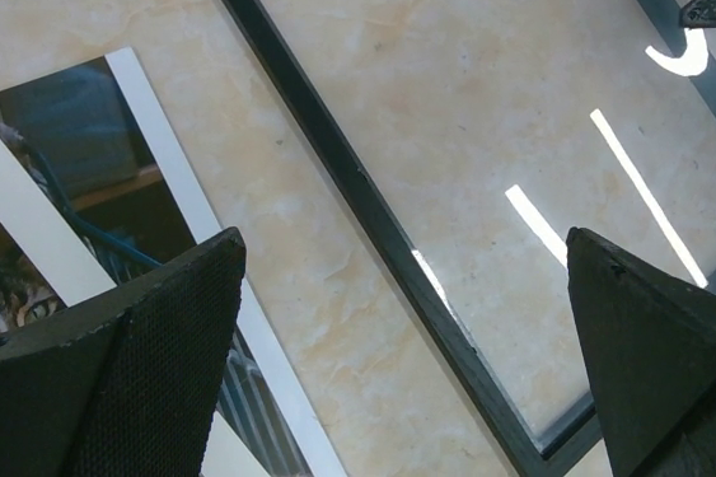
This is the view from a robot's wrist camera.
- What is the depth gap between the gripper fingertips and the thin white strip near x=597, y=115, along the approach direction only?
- 23.4 cm
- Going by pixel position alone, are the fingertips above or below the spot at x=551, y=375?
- above
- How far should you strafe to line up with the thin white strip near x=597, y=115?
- 15.1 cm right
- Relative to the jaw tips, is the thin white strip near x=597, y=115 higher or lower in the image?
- higher
